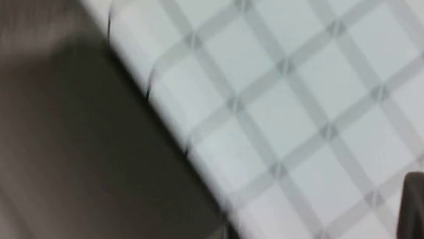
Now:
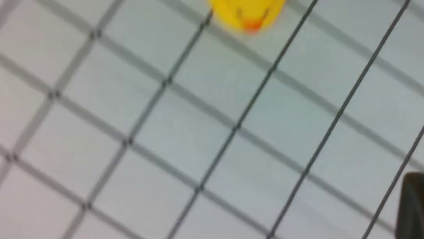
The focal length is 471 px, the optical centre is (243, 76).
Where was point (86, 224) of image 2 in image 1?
[370, 112]
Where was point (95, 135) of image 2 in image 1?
[404, 45]
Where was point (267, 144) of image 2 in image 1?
out of view
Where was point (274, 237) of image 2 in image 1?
out of view
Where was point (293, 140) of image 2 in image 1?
out of view
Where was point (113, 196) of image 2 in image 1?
[400, 99]
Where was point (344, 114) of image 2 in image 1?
out of view
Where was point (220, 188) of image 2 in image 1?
out of view
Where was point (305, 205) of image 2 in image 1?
out of view
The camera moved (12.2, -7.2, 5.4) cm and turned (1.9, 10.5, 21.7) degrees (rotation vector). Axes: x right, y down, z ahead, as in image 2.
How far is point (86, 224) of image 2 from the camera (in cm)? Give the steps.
Same point in image 1: (370, 112)
Lens distortion: small
Corrected for the turn = (370, 112) rotated by (-1.9, -10.5, -21.7) degrees = (290, 94)
Disparity in x = 290 - 86 = 204 px
Pixels from centre = 290 - 243 = 47 px
Depth = (focal length * move right - pixels from centre * move ahead) / disparity = (471 * 12.2 - 47 * 5.4) / 204 = (5746.2 - 253.8) / 204 = 5492.4 / 204 = 26.9 cm
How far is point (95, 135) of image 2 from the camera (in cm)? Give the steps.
Same point in image 1: (404, 45)
Lens distortion: small
Corrected for the turn = (404, 45) rotated by (-1.9, -10.5, -21.7) degrees = (295, 22)
Disparity in x = 295 - 95 = 200 px
Pixels from centre = 295 - 243 = 52 px
Depth = (focal length * move right - pixels from centre * move ahead) / disparity = (471 * 12.2 - 52 * 5.4) / 200 = (5746.2 - 280.8) / 200 = 5465.4 / 200 = 27.3 cm
